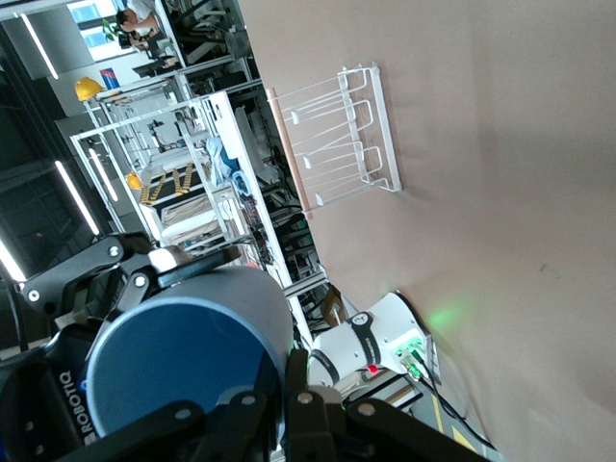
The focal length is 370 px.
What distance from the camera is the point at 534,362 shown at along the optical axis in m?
0.559

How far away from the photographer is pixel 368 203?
0.900 meters

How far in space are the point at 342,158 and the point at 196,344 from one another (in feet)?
2.360

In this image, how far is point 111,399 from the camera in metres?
0.153

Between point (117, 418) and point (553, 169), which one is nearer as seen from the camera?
point (117, 418)

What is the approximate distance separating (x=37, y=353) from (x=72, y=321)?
0.026 metres

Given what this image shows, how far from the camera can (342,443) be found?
107 mm

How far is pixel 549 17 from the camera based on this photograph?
344 millimetres

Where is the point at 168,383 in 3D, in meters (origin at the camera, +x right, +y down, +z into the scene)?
(-0.070, 0.075, 0.184)

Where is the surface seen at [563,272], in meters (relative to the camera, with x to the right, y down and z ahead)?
(0.305, 0.049, 0.444)

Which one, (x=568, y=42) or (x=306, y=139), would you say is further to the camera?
(x=306, y=139)

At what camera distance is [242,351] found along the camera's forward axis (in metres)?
0.218

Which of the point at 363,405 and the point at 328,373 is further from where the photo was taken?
the point at 328,373

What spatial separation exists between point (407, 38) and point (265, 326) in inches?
20.68

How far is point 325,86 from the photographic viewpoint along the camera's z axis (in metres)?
0.844

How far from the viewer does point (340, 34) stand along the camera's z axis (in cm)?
70.3

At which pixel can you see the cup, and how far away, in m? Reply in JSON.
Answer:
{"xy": [184, 357], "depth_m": 0.196}

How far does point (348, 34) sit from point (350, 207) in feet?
1.494
